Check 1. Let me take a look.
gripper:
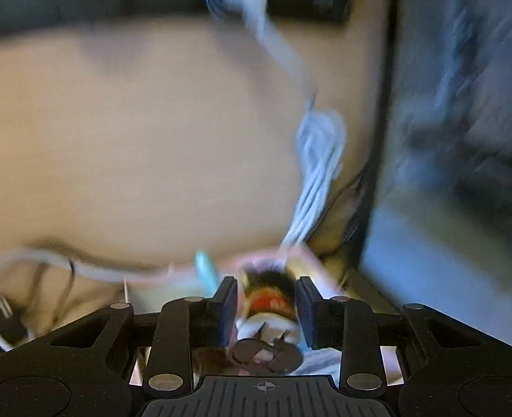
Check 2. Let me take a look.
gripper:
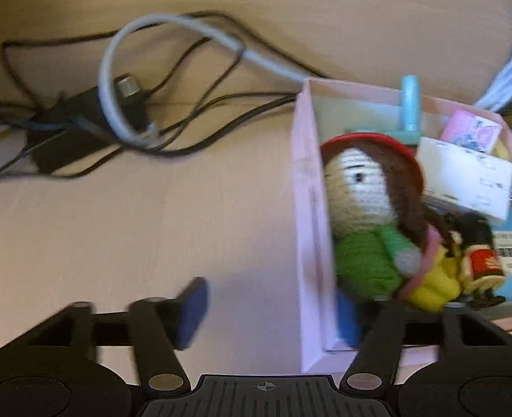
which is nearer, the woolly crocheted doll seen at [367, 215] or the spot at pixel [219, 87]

the woolly crocheted doll seen at [367, 215]

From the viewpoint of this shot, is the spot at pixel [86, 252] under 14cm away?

no

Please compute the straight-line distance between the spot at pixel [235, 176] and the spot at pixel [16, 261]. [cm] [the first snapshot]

approx. 27.3cm

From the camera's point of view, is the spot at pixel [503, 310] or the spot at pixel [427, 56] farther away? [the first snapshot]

the spot at pixel [427, 56]

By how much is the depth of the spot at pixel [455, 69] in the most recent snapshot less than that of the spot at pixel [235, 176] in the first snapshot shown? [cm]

9.1cm

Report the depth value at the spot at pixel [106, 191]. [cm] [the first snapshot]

approx. 32.5cm

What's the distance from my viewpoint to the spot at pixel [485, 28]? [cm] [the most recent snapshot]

approx. 22.4cm

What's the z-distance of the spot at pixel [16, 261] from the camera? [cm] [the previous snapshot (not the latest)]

approx. 31.0cm

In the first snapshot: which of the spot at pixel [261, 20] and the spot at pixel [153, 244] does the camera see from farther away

the spot at pixel [153, 244]

